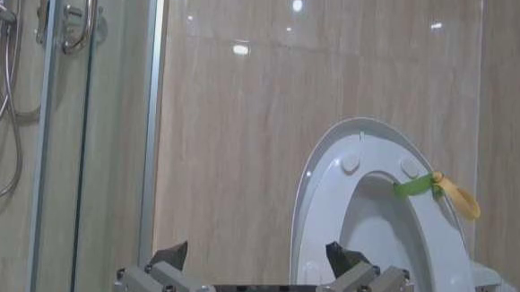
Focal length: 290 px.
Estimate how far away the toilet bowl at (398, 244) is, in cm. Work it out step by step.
Real size ≈ 35.9 cm
Edges: (291, 244), (463, 244)
Size in the image = 463 − 291 = 172 px
Distance = focal length × real size ÷ size in the image = 290 × 35.9 ÷ 172 = 60.5 cm
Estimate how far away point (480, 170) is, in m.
0.946
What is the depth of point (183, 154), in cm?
95.4
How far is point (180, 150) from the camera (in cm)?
95.4
